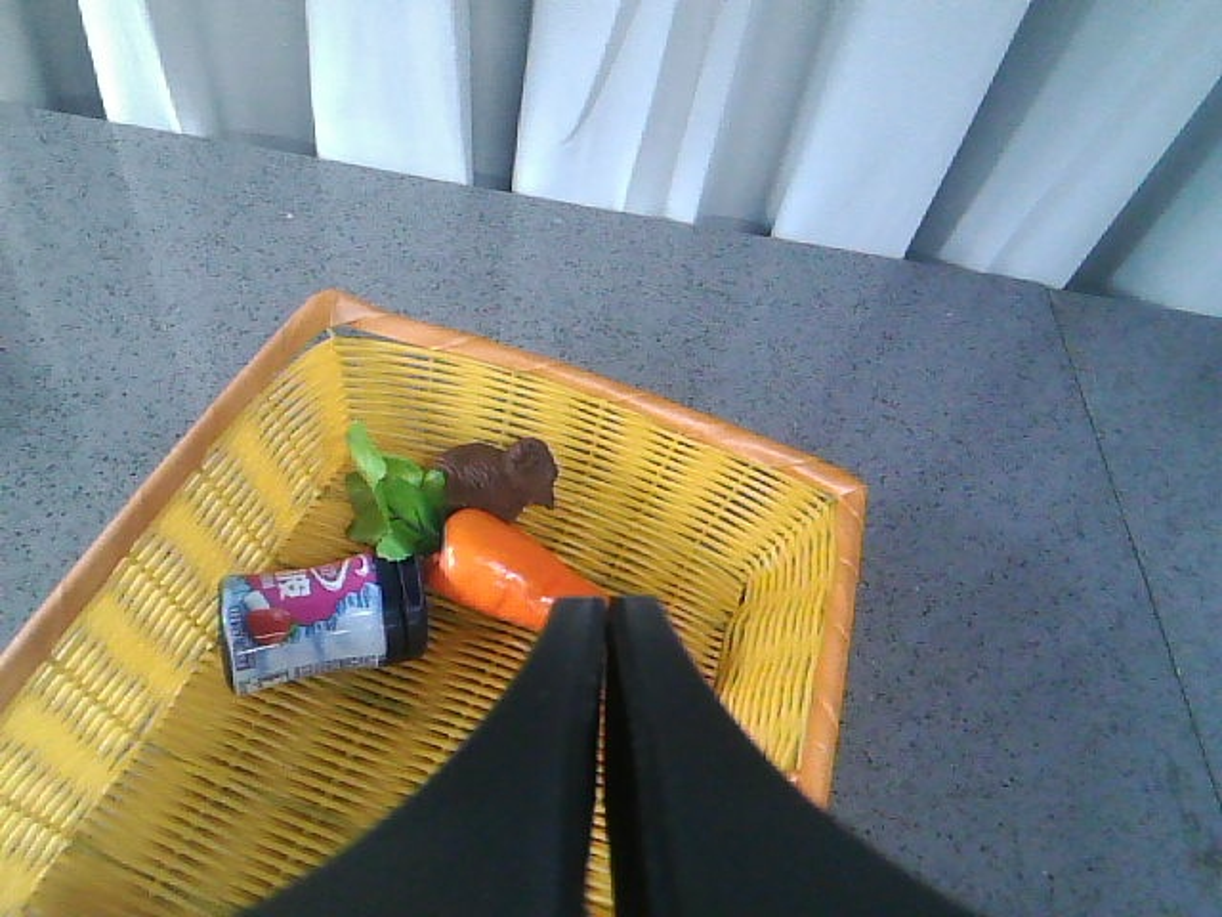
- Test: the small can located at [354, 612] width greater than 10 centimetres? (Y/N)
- N.
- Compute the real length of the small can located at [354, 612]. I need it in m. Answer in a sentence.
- The real-world length of the small can located at [354, 612] comes to approximately 0.078 metres.
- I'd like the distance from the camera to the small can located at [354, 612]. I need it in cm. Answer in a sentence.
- In camera coordinates, the small can located at [354, 612] has a depth of 38.0 centimetres.
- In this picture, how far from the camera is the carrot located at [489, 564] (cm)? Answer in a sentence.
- From where the picture was taken, the carrot located at [489, 564] is about 40.0 centimetres away.
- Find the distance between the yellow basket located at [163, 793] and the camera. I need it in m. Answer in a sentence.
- The distance between the lens and the yellow basket located at [163, 793] is 0.368 metres.
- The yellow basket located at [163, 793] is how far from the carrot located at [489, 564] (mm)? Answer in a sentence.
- As the crow flies, the carrot located at [489, 564] to the yellow basket located at [163, 793] is 152 millimetres.
